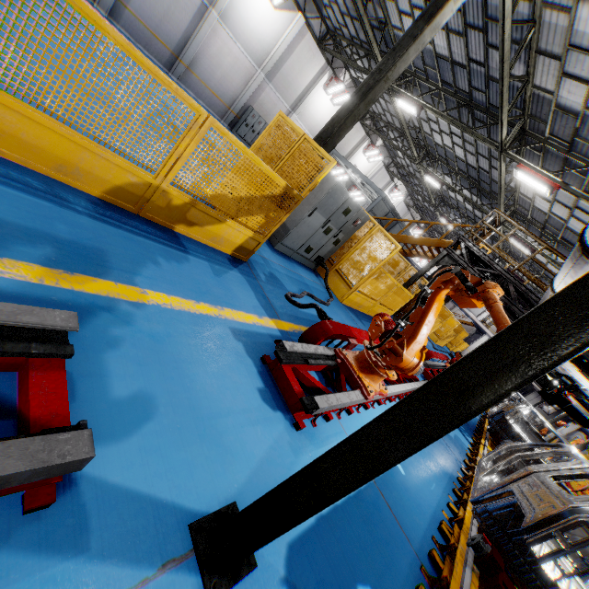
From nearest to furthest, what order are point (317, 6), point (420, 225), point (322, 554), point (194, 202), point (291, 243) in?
point (322, 554) → point (194, 202) → point (291, 243) → point (317, 6) → point (420, 225)

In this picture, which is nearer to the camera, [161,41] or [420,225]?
[161,41]

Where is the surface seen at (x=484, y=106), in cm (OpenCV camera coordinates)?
(845, -837, 1310)

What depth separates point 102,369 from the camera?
1.98m

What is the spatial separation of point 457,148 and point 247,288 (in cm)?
1954

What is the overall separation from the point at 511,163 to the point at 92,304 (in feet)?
56.3

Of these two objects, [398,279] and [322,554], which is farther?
[398,279]

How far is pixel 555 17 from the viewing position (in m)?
7.94

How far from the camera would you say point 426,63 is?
46.3ft

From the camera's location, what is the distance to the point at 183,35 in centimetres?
1648

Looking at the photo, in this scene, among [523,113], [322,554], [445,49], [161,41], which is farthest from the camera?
[161,41]

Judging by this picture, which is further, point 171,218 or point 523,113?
point 523,113

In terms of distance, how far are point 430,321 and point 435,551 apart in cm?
250

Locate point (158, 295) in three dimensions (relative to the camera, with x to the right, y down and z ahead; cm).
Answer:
(-135, 1, 292)

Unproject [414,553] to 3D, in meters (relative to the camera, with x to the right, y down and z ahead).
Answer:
(1.23, 2.66, 3.02)

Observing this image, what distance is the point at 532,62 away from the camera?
30.6ft

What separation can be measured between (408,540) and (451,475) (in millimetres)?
2863

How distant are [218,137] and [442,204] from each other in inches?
1265

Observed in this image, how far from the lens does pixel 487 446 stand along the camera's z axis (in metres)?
8.03

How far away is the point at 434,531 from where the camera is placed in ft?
11.8

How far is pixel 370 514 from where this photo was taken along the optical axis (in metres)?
2.94

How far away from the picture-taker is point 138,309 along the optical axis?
2594mm

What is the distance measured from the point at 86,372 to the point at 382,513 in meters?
3.14
